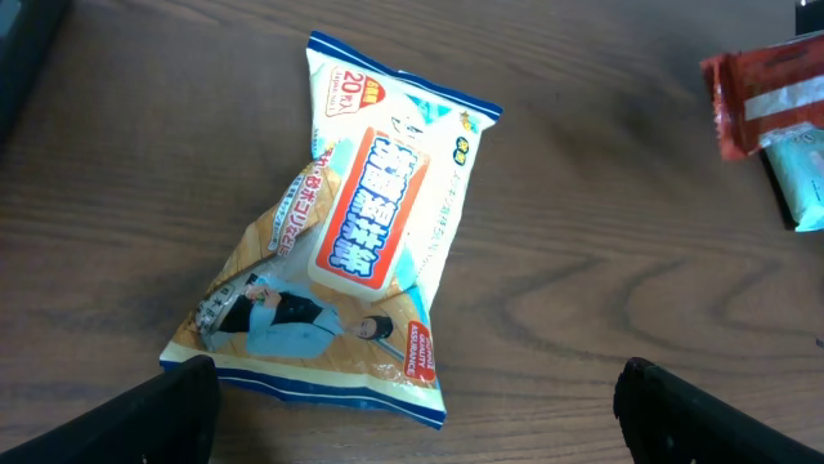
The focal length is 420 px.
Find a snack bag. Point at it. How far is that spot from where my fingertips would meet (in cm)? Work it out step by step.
Where the fingertips would meet: at (411, 380), depth ≈ 9.5 cm
Snack bag: at (307, 322), depth ≈ 20.4 cm
Forward = object depth - fingertip depth = 20.4 - 9.5 = 10.9 cm
Right of the fingertips ≈ -5.2 cm
Down from the fingertips ≈ 1.0 cm
Distance = √(forward² + right² + down²) = √(10.9² + (-5.2)² + 1.0²) = 12.1 cm
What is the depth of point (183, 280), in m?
0.23
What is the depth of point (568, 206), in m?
0.33
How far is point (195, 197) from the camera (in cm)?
24.7
